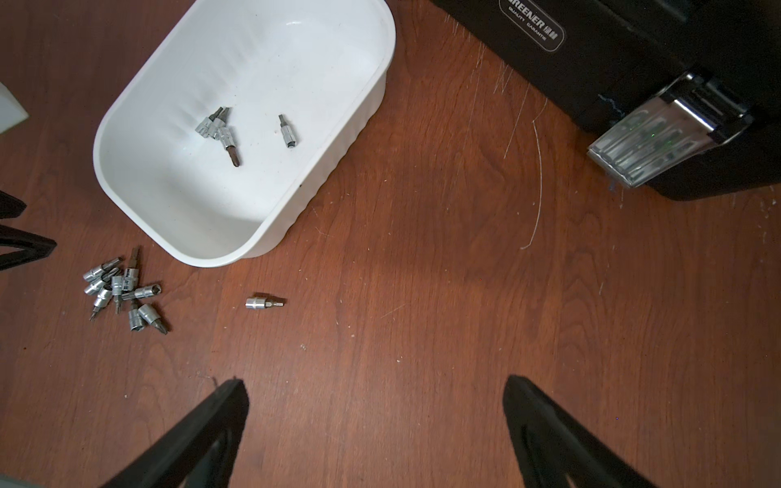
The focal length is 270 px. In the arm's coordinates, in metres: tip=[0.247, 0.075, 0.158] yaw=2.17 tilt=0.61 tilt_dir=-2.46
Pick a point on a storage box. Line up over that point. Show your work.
Storage box: pixel (338, 139)
Going straight down, the gripper lands at: (389, 328)
Offset right in the picture ≈ -0.039 m
Offset up in the picture ≈ 0.141 m
Picture right, in the arm's axes = (cos(yaw), sin(yaw)) = (cos(2.17), sin(2.17)) = (-0.564, 0.826)
Picture up, in the arm's axes = (-sin(yaw), cos(yaw)) = (-0.826, -0.564)
Move = offset right × picture right + offset up × picture up = -0.039 × (-0.564, 0.826) + 0.141 × (-0.826, -0.564) = (-0.094, -0.112) m
Goal = tip + move = (0.247, 0.075) + (-0.094, -0.112) = (0.153, -0.037) m
Distance to move = √((-0.094)² + (-0.112)²) = 0.146 m
Lined up to begin with (within 0.02 m)? 0.146 ≥ 0.02, so no
